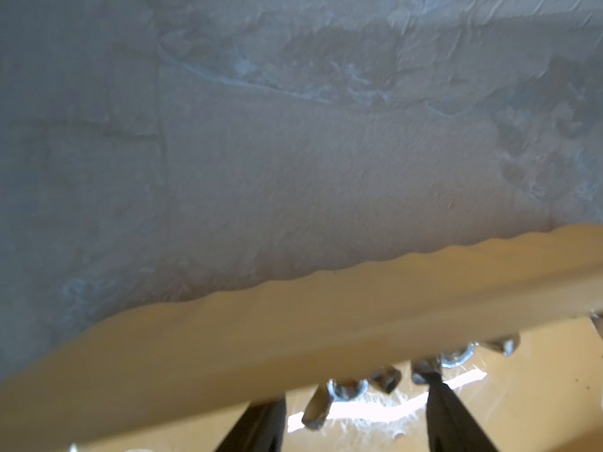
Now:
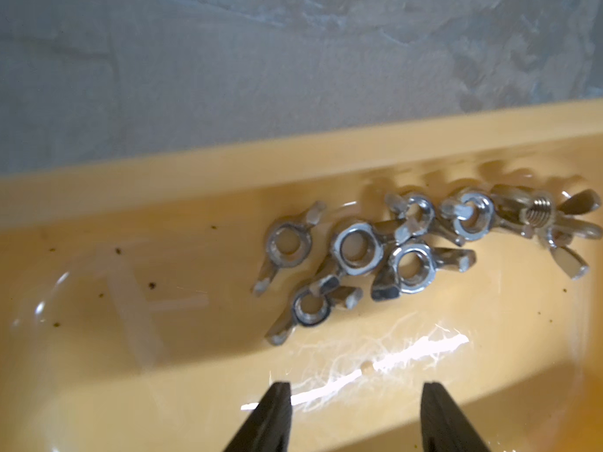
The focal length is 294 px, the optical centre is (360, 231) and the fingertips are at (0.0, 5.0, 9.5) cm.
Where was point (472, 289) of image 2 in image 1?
[509, 359]
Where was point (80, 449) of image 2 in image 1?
out of view
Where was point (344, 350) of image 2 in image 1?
[378, 422]
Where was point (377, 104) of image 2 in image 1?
[420, 176]
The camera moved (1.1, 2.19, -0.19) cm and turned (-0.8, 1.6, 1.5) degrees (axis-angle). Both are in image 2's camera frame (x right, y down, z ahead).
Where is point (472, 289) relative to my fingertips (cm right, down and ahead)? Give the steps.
Same point in image 1: (509, 359)
Lens distortion: small
With the camera's turn undone = (509, 359) rotated by (0.8, -1.6, -1.5) degrees = (501, 349)
Shift in y = 349 - 289 = 60 px
Pixels from centre = 349 - 231 = 118 px
Depth = (focal length * move down - pixels from centre * move ahead) / shift = (294 * 2.19 - 118 * (-0.19)) / 60 = (643.86 - (-22.42)) / 60 = 666.28 / 60 = 11.1 cm
Right of the camera = (x - centre x) * depth / focal length = (472 - 360) * 11.1 / 294 = 4.2 cm
Down from the camera = (y - centre y) * depth / focal length = (289 - 231) * 11.1 / 294 = 2.2 cm
Offset = (right, down, depth) - fingertips = (4.2, 2.2, 11.1) - (0.0, 5.0, 9.5) = (4.2, -2.8, 1.6) cm
Between the fingers? no
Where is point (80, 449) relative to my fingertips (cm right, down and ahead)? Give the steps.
Same point in image 1: out of view, so can't triangulate
Estimated depth: about 9.5 cm
Right of the camera: about -9.1 cm
Down from the camera: about 6.7 cm
Offset = (right, down, depth) - fingertips = (-9.1, 6.7, 9.5) - (0.0, 5.0, 9.5) = (-9.1, 1.7, 0.0) cm
Between the fingers? no
